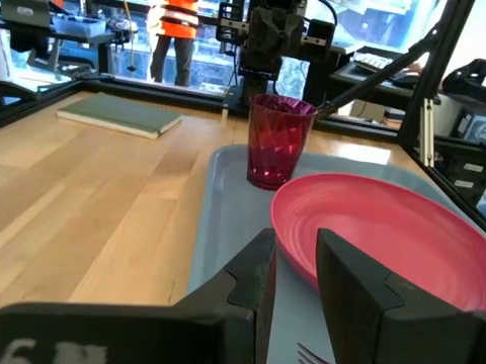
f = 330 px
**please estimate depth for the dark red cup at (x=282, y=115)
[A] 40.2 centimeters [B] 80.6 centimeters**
A

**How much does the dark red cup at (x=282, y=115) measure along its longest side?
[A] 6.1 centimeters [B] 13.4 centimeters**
B

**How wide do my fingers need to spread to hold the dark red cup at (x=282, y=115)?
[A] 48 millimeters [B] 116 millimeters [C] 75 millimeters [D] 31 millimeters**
C

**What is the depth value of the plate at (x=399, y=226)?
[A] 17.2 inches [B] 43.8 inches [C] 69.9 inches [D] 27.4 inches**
A

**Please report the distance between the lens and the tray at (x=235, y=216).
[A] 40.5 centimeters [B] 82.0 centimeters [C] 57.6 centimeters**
A

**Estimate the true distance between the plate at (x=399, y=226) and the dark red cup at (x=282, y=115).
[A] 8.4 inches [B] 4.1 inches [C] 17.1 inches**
A

